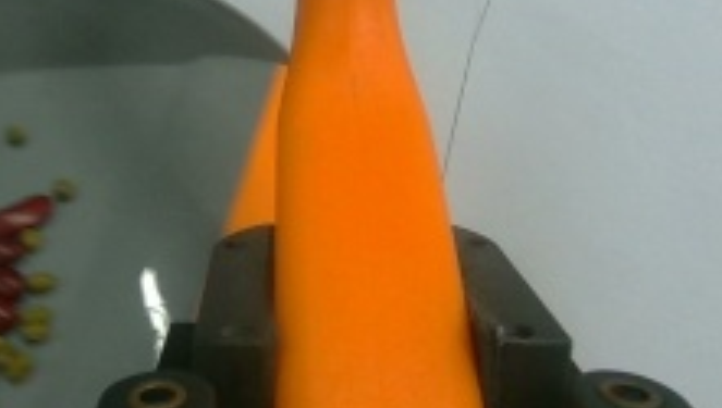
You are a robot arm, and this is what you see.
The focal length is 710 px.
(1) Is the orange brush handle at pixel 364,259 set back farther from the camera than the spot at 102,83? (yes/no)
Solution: no
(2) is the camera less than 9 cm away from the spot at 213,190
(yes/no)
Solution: no
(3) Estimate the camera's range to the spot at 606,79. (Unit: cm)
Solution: The depth is 22.2 cm.
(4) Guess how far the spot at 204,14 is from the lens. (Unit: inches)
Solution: Close to 7.9 in.
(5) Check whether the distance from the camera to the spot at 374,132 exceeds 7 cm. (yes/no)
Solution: yes
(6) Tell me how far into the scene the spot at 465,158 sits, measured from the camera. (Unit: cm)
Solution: That's 19.4 cm.
